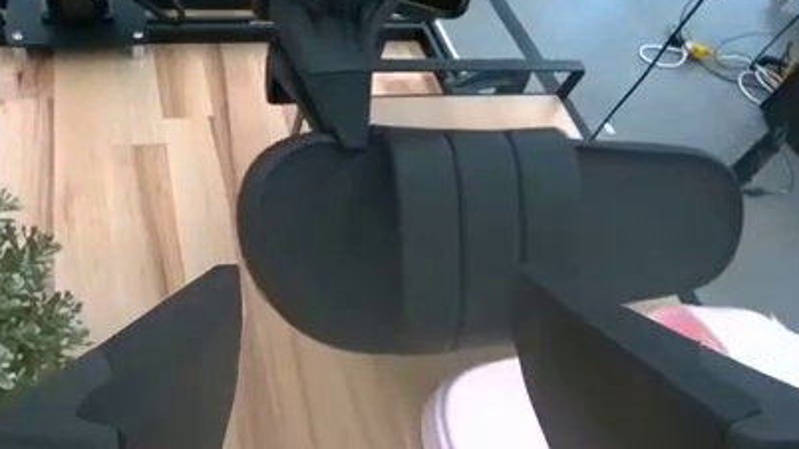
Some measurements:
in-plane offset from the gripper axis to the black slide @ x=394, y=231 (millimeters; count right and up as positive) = [+19, -62]
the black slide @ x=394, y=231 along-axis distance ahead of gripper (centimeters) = 15.0
